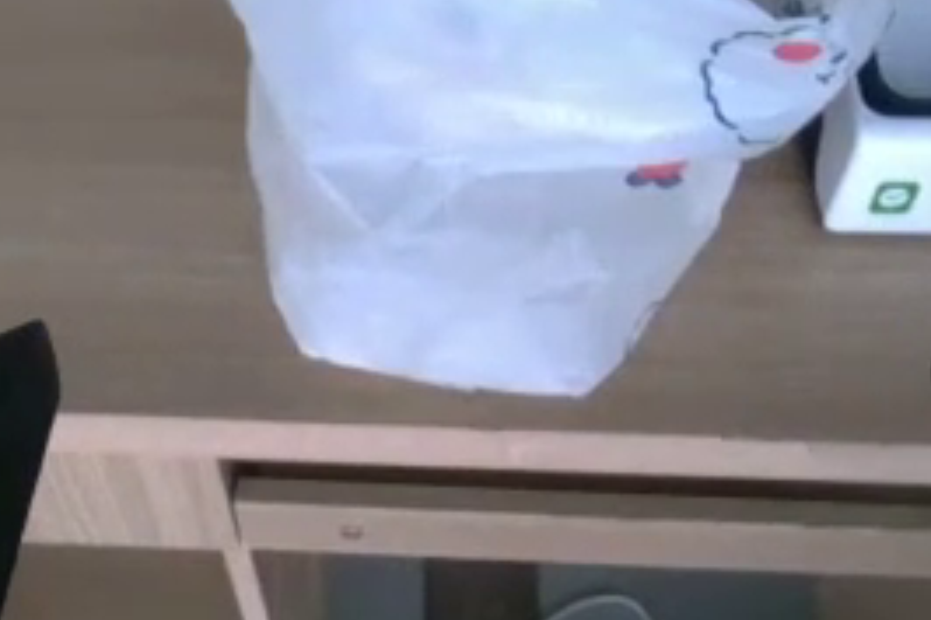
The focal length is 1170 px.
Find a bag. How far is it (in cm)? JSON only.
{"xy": [456, 68], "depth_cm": 34.3}
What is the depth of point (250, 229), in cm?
49.9
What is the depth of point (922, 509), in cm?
52.9
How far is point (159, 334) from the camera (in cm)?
46.7
